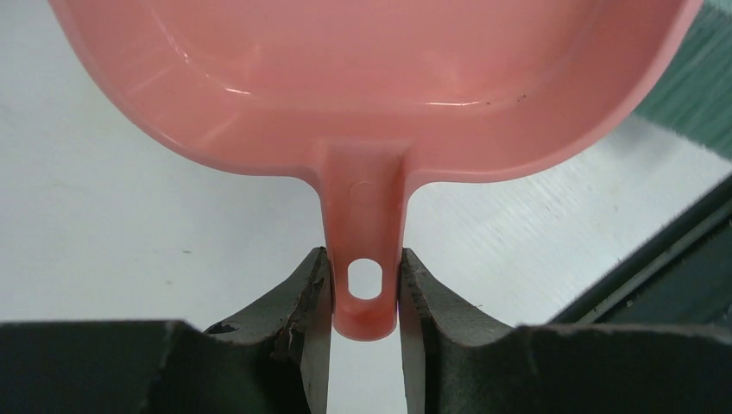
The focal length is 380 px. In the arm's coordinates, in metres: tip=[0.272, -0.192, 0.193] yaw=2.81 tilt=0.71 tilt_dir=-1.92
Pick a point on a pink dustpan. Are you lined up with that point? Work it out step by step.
Pink dustpan: pixel (372, 97)
Where the gripper would land if it went straight down: (368, 199)
Gap right in the image ≈ 0.002 m
Gap up in the image ≈ 0.059 m
Image right, in the arm's axes = (cos(yaw), sin(yaw)) = (cos(2.81), sin(2.81)) = (-0.946, 0.326)
Image up, in the arm's axes = (-sin(yaw), cos(yaw)) = (-0.326, -0.946)
Move = gap right × image right + gap up × image up = 0.002 × (-0.946, 0.326) + 0.059 × (-0.326, -0.946) = (-0.021, -0.055) m
Target = tip + move = (0.272, -0.192) + (-0.021, -0.055) = (0.251, -0.247) m
Distance to move = √((-0.021)² + (-0.055)²) = 0.059 m
Lined up (within 0.02 m)? 0.059 ≥ 0.02, so no
